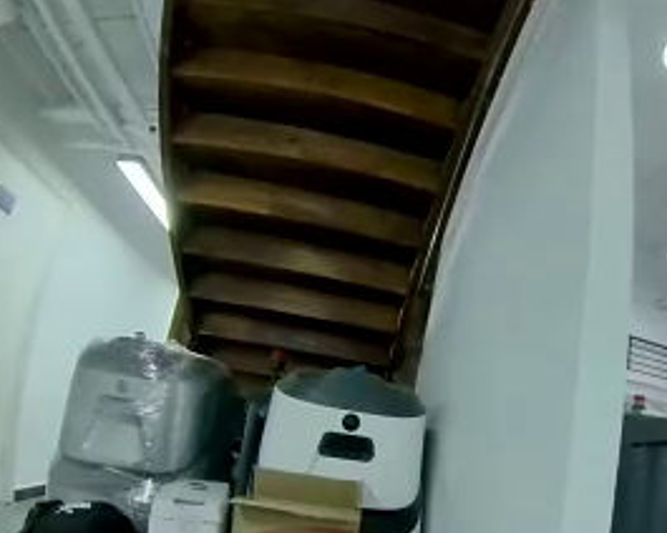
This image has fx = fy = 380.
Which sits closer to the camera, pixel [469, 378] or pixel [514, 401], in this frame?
pixel [514, 401]
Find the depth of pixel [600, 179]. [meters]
around 0.610 m
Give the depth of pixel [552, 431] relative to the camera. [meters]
around 0.495 m
